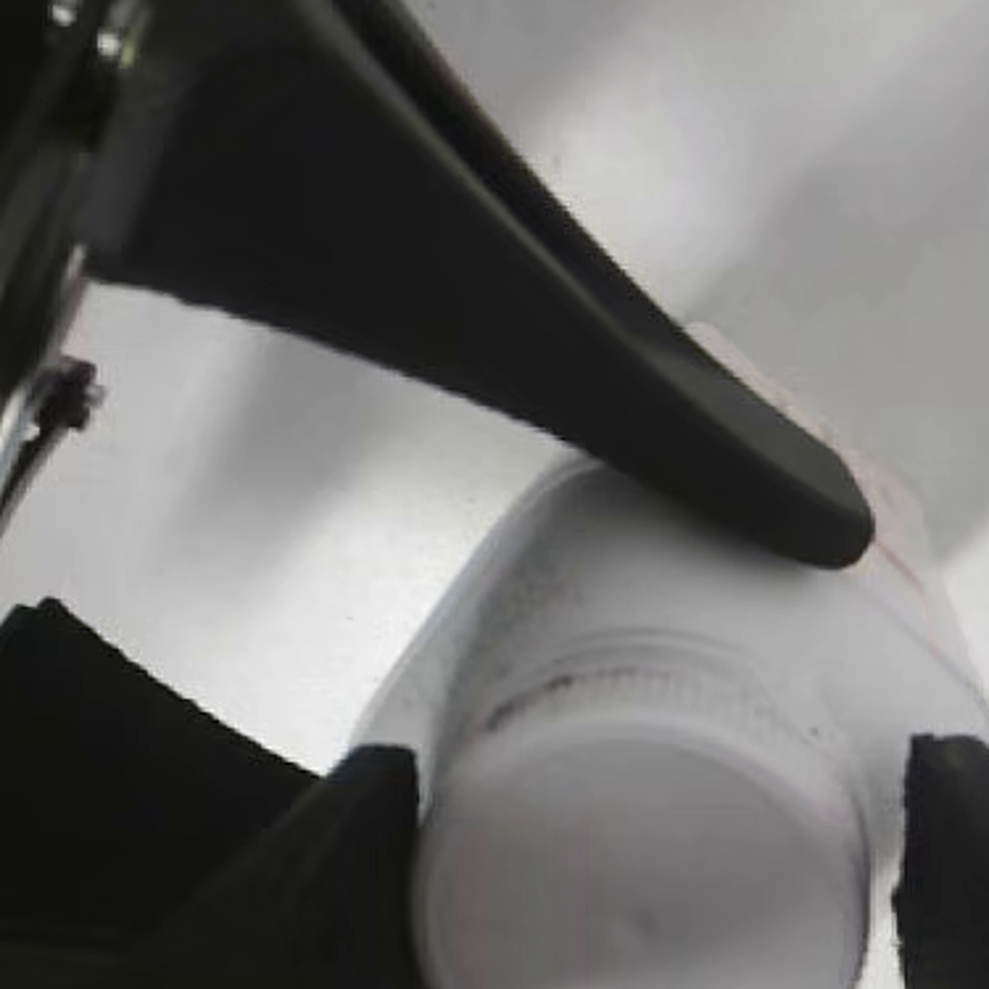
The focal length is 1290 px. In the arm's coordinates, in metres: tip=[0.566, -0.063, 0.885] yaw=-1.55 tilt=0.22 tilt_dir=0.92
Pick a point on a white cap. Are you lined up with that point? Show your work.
White cap: pixel (644, 861)
Going straight down, the gripper lands at: (664, 840)
Error right in the image ≈ 0.001 m
Error up in the image ≈ 0.006 m
Image right, in the arm's axes = (cos(yaw), sin(yaw)) = (cos(-1.55), sin(-1.55)) = (0.021, -1.000)
Image up, in the arm's axes = (-sin(yaw), cos(yaw)) = (1.000, 0.021)
Move = error right × image right + error up × image up = 0.001 × (0.021, -1.000) + 0.006 × (1.000, 0.021) = (0.006, -0.001) m
Target = tip + move = (0.566, -0.063) + (0.006, -0.001) = (0.572, -0.064) m
Distance to move = √(0.006² + (-0.001)²) = 0.006 m
Lined up (within 0.02 m)? 0.006 < 0.02, so yes
